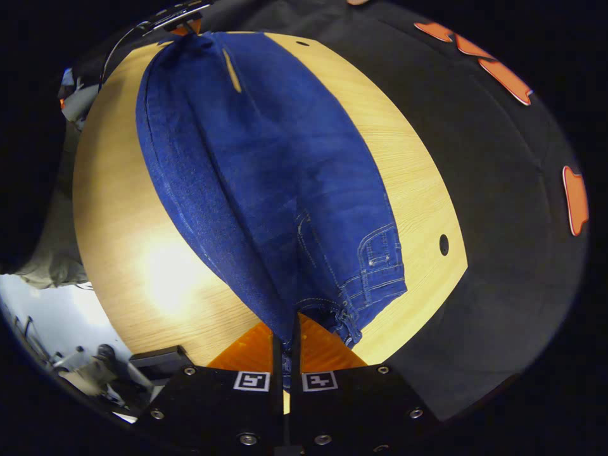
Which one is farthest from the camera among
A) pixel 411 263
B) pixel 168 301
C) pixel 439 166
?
pixel 439 166

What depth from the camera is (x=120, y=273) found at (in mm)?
141

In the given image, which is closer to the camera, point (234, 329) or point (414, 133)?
point (234, 329)

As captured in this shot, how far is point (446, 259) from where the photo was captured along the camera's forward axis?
391mm

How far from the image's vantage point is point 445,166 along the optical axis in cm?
39.8

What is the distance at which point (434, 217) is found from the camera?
15.35 inches

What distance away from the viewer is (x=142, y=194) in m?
0.167

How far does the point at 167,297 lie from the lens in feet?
0.527

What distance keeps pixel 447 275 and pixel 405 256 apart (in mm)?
200

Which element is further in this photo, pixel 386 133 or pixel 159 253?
pixel 386 133

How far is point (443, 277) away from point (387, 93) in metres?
0.552

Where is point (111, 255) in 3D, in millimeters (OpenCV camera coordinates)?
(-202, 32, 139)

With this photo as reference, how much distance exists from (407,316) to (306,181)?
0.307 metres

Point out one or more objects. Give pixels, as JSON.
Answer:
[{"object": "jeans", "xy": [269, 177]}, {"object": "pale floor", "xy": [47, 303]}]

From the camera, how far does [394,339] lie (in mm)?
271

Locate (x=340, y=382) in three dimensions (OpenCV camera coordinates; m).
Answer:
(0.015, 0.060, 0.050)

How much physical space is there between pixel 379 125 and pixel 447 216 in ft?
0.992

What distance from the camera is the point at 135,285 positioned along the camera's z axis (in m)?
0.147
